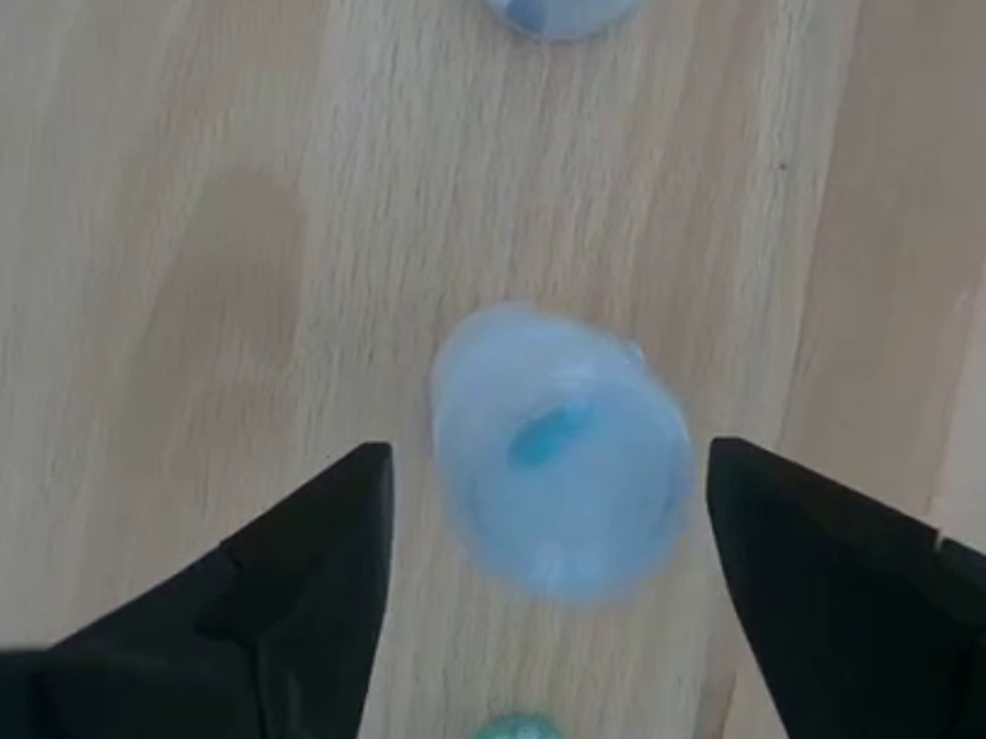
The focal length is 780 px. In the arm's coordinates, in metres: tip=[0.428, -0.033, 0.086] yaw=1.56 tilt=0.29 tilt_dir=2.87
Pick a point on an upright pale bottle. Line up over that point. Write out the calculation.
Upright pale bottle: at (558, 478)
Where the gripper would land: (560, 479)
Error right in the picture ≈ -0.002 m
Error up in the picture ≈ 0.004 m
Picture right, in the arm's axes = (cos(yaw), sin(yaw)) = (cos(1.56), sin(1.56)) = (0.011, 1.000)
Picture up, in the arm's axes = (-sin(yaw), cos(yaw)) = (-1.000, 0.011)
Move = error right × picture right + error up × picture up = -0.002 × (0.011, 1.000) + 0.004 × (-1.000, 0.011) = (-0.004, -0.002) m
Target = tip + move = (0.428, -0.033) + (-0.004, -0.002) = (0.424, -0.035) m
Distance to move = √((-0.004)² + (-0.002)²) = 0.004 m
Lined up before moving (within 0.02 m)? 0.004 < 0.02, so yes
